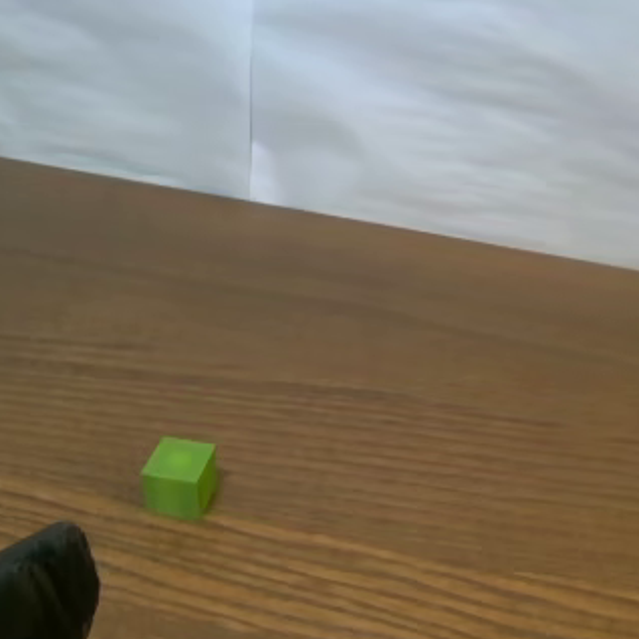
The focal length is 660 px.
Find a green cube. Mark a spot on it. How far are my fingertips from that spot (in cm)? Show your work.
Where the fingertips would meet: pixel (416, 565), depth ≈ 9.9 cm
Green cube: pixel (178, 476), depth ≈ 30.4 cm
Ahead = object depth − fingertip depth = 30.4 − 9.9 = 20.5 cm
Right of the fingertips ≈ -10.9 cm
Down from the fingertips ≈ 2.2 cm
Straight-line distance = √(ahead² + right² + down²) = √(20.5² + (-10.9)² + 2.2²) = 23.3 cm
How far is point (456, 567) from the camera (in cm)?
30.9
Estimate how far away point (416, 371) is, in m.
0.442
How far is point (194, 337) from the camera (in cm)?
44.1
